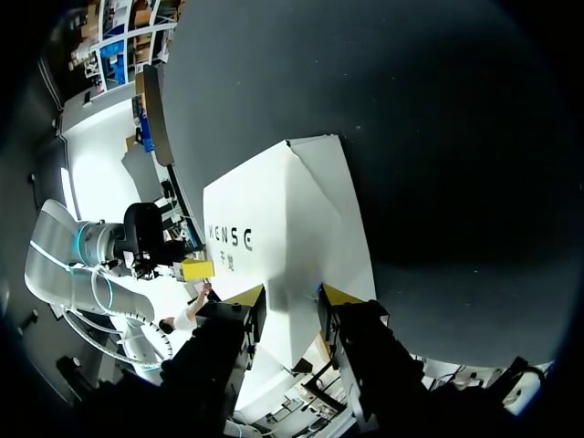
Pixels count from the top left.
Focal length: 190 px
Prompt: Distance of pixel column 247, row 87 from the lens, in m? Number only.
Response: 0.157

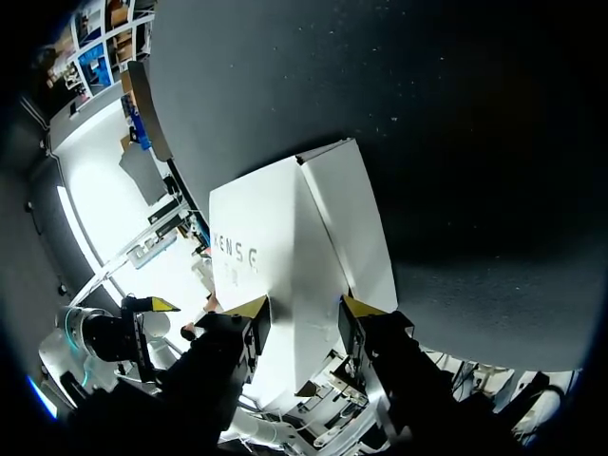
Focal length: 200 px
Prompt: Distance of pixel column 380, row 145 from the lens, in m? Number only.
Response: 0.091

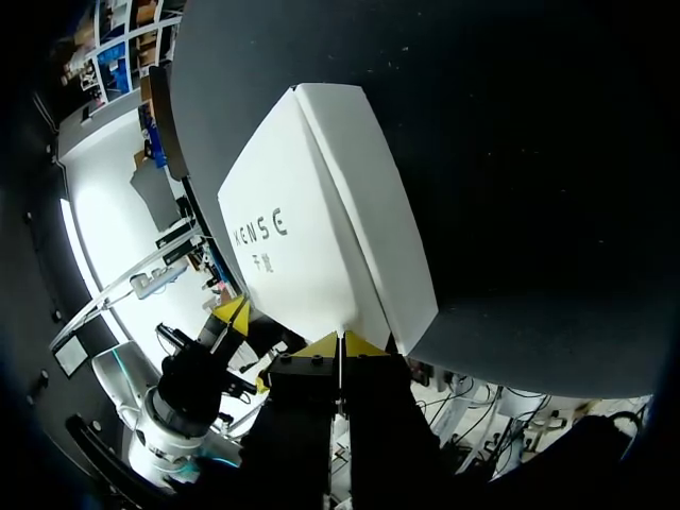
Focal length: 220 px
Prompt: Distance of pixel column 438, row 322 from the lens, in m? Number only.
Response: 0.133

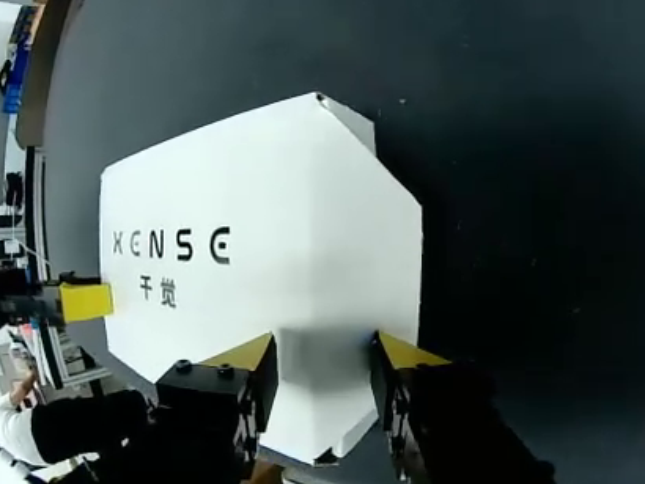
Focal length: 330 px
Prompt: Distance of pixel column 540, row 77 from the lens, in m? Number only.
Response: 0.097

